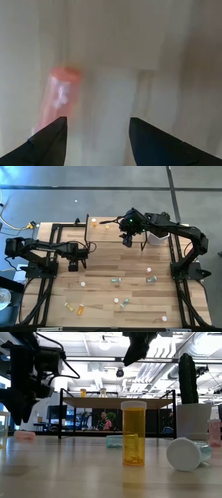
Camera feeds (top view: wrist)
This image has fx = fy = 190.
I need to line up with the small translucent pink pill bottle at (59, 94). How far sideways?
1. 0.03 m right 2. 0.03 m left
2. 0.03 m left
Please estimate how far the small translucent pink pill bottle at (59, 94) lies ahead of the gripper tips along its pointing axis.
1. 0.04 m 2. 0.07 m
1. 0.04 m
